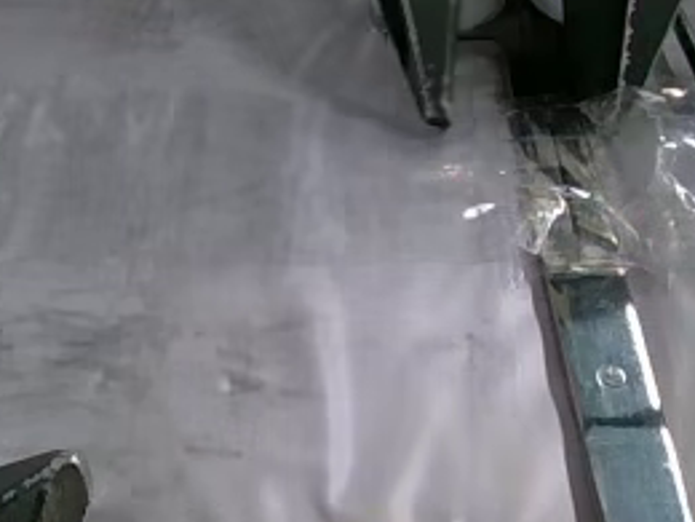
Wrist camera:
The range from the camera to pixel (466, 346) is 4 inches.
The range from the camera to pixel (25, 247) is 5 inches.
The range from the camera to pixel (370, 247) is 5 inches.
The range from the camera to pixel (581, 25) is 6 inches.
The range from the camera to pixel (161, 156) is 5 inches.
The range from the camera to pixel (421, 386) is 4 inches.
